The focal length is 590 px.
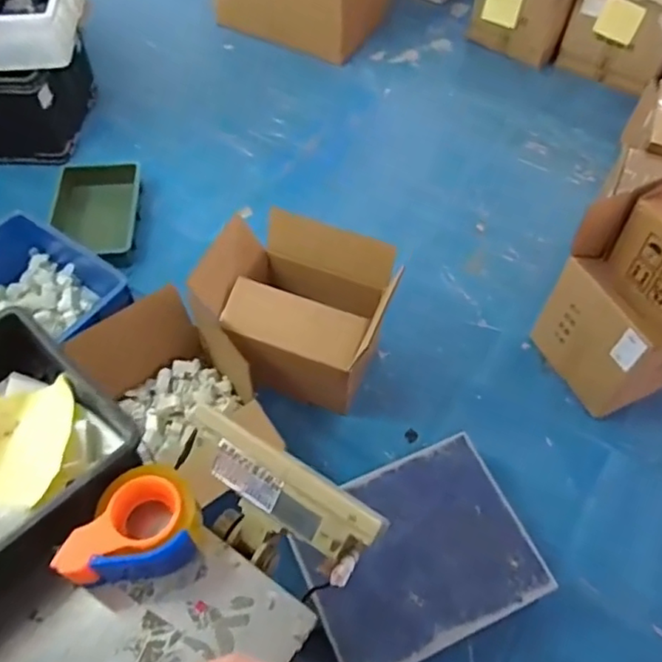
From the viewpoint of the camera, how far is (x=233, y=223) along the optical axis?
59.45 inches

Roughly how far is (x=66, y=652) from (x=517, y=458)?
1230 millimetres

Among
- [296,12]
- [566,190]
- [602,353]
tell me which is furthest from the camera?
[296,12]

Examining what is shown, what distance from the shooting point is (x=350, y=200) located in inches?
85.02

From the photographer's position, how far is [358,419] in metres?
1.66

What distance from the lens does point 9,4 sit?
1.90m

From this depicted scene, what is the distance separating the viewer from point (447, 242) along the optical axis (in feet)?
6.79

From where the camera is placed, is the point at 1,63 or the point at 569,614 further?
the point at 1,63

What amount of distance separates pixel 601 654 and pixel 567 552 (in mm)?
241

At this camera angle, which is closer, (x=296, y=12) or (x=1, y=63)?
(x=1, y=63)

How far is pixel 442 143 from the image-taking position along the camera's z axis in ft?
7.66

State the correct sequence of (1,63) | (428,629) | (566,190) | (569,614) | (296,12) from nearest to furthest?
(428,629) < (569,614) < (1,63) < (566,190) < (296,12)

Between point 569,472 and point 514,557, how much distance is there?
0.36 metres

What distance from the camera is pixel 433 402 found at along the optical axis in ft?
5.50

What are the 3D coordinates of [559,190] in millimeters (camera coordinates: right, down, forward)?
(834, -513, 2167)

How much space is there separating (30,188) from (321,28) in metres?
1.32

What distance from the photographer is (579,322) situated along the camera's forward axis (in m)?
1.57

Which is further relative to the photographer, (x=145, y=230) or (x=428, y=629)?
(x=145, y=230)

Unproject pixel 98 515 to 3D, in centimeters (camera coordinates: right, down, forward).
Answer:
(-25.8, 20.5, 65.8)

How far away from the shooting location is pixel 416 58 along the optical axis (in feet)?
8.56

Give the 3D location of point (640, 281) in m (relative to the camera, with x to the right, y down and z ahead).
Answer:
(0.767, -0.123, 1.470)

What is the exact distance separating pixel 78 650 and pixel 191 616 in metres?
0.12

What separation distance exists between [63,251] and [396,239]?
106.4 centimetres
